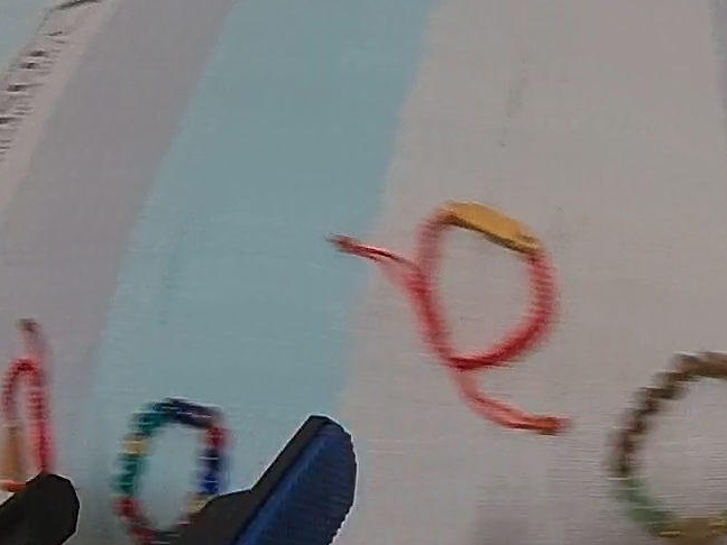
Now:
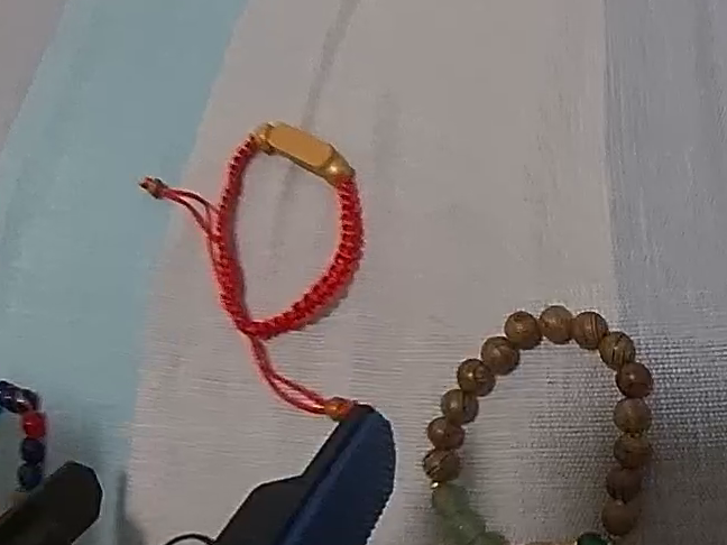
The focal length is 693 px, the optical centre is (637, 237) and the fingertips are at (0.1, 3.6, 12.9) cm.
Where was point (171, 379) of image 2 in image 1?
[377, 402]
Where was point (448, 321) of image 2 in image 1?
[623, 361]
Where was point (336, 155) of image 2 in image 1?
[524, 232]
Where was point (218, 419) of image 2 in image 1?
[427, 435]
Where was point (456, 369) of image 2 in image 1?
[630, 394]
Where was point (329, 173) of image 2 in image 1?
[519, 246]
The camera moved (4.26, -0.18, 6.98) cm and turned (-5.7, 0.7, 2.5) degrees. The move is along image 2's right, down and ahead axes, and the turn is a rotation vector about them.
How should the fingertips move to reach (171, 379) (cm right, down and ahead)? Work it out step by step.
In image 1: (377, 402)
Lens distortion: too large to triangulate
Estimated depth: about 17.0 cm
Right of the camera: about -14.0 cm
Down from the camera: about 4.3 cm
Offset = (right, down, depth) - fingertips = (-14.0, 4.3, 17.0) - (0.1, 3.6, 12.9) = (-14.1, 0.7, 4.1) cm
Between the fingers? no
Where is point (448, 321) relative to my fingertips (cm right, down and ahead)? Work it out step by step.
In image 1: (623, 361)
Lens distortion: small
Corrected for the turn = (623, 361) rotated by (5.7, -0.7, -2.5) degrees = (619, 292)
Disparity in x = 619 - 448 = 171 px
Pixels from centre = 619 - 637 = -18 px
Depth = (focal length * move right - pixels from centre * move ahead) / disparity = (693 * 4.26 - (-18) * 6.98) / 171 = (2952.18 - (-125.64)) / 171 = 3077.82 / 171 = 18.0 cm
Right of the camera: about -5.1 cm
Down from the camera: about 2.3 cm
Offset = (right, down, depth) - fingertips = (-5.1, 2.3, 18.0) - (0.1, 3.6, 12.9) = (-5.2, -1.3, 5.1) cm
Between the fingers? no
